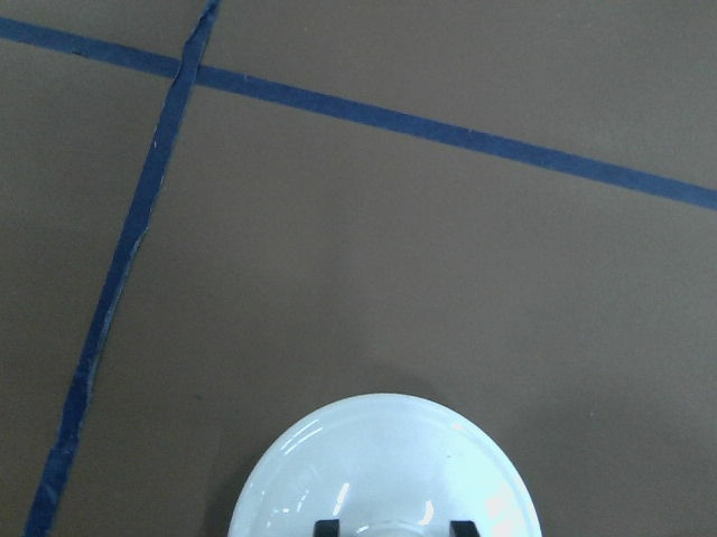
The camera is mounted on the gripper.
### How far off is the spot at 570,209 from the spot at 400,478?
a: 73 mm b: 136 mm c: 251 mm
b: 136 mm

### How far off is the spot at 641,163 from whoever took this picture?
a: 237 mm b: 132 mm c: 73 mm
a: 237 mm

### I need to know which is nearer the camera, the spot at 400,478 or the spot at 580,82.
a: the spot at 400,478 b: the spot at 580,82
a: the spot at 400,478

### Measure the spot at 347,272 to the spot at 447,177, straight line.
a: 43 mm b: 61 mm
b: 61 mm

### What is the Euclidean distance between the spot at 641,163 and the spot at 504,364?
a: 63 mm b: 113 mm
b: 113 mm

